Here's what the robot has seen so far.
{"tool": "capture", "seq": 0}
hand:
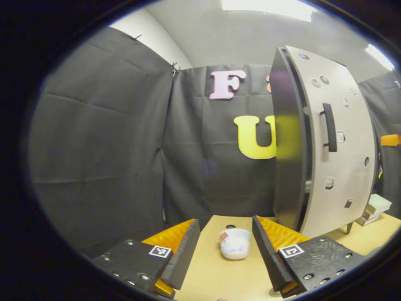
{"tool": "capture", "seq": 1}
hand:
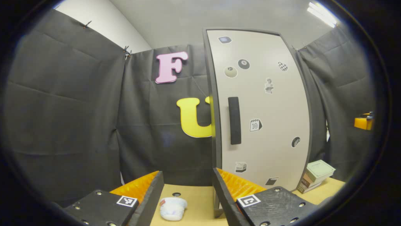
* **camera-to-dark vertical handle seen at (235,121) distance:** 352 millimeters
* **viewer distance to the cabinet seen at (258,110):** 369 millimeters
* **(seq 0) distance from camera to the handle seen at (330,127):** 212 millimeters
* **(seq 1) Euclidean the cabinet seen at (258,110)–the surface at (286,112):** 117 millimeters
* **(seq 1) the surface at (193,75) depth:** 992 millimeters
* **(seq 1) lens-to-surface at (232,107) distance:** 357 millimeters
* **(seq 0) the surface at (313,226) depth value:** 238 millimeters
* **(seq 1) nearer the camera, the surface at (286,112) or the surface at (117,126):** the surface at (286,112)
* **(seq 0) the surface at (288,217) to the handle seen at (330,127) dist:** 392 millimeters
